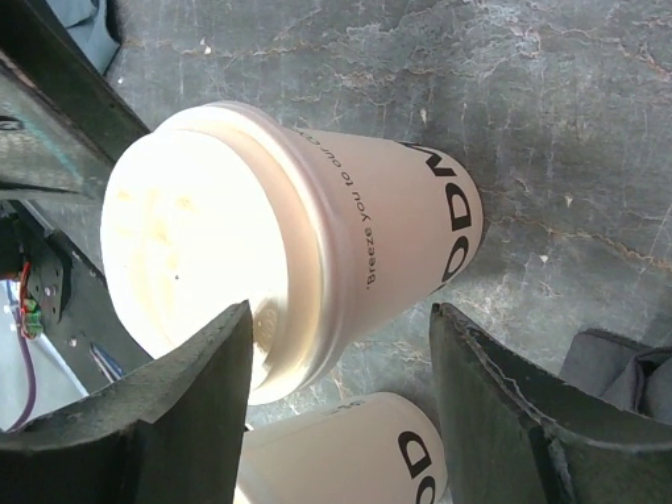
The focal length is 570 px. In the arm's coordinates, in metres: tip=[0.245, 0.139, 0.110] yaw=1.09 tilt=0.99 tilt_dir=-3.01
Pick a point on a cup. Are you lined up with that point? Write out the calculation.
Cup: pixel (316, 223)
Where the gripper would land if lowered straight down: (341, 314)
Gap right in the image ≈ -0.002 m
Gap up in the image ≈ 0.025 m
Image right, in the arm's axes = (cos(yaw), sin(yaw)) = (cos(1.09), sin(1.09)) = (0.462, 0.887)
Image up, in the arm's axes = (-sin(yaw), cos(yaw)) = (-0.887, 0.462)
Move = gap right * image right + gap up * image up = -0.002 * (0.462, 0.887) + 0.025 * (-0.887, 0.462) = (-0.023, 0.010) m
New position = tip + move = (0.245, 0.139) + (-0.023, 0.010) = (0.222, 0.149) m
Distance to move = sqrt((-0.023)^2 + 0.010^2) = 0.025 m
Lined up (within 0.02 m)? 0.025 >= 0.02, so no
